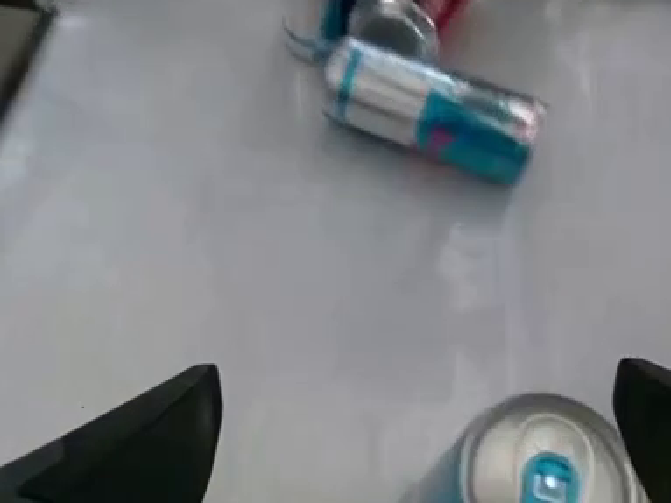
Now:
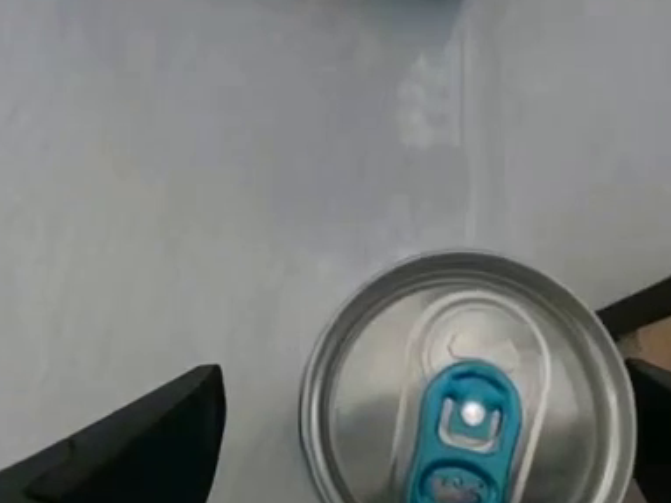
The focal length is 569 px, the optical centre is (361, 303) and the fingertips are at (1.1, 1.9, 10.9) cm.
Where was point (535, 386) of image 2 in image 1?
[584, 466]
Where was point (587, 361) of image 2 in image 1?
[612, 452]
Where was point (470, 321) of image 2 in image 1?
[544, 431]
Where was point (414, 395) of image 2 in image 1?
[518, 472]
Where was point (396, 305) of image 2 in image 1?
[501, 423]
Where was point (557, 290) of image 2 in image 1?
[591, 411]
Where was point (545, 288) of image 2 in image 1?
[584, 411]
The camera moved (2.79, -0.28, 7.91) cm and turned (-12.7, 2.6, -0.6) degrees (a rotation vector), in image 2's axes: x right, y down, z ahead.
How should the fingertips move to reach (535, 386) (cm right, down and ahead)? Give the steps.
Match in image 1: (584, 466)
Lens distortion: small
With the camera's turn undone = (584, 466) rotated by (12.7, -2.6, 0.6) degrees = (546, 336)
Parallax in y = 336 - 386 = -50 px
Pixels from centre = 336 - 303 = 33 px
Depth = (focal length * move down - pixels from centre * move ahead) / parallax = (569 * (-0.28) - 33 * 7.91) / (-50) = (-159.32 - 261.03) / (-50) = -420.35 / (-50) = 8.4 cm
Right of the camera = (x - centre x) * depth / focal length = (535 - 361) * 8.4 / 569 = 2.6 cm
Down from the camera = (y - centre y) * depth / focal length = (386 - 303) * 8.4 / 569 = 1.2 cm
Offset = (right, down, depth) - fingertips = (2.6, 1.2, 8.4) - (1.1, 1.9, 10.9) = (1.5, -0.7, -2.5) cm
Would closing now pinch that exact spot? maybe
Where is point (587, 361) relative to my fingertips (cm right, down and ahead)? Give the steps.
Match in image 1: (612, 452)
Lens distortion: small, but the shift is too small to rely on once the turn is undone
Depth by eye ≈ 9.1 cm
Right of the camera = (x - centre x) * depth / focal length = (587 - 361) * 9.1 / 569 = 3.6 cm
Down from the camera = (y - centre y) * depth / focal length = (361 - 303) * 9.1 / 569 = 0.9 cm
Offset = (right, down, depth) - fingertips = (3.6, 0.9, 9.1) - (1.1, 1.9, 10.9) = (2.5, -1.0, -1.8) cm
Would closing now pinch that exact spot? maybe
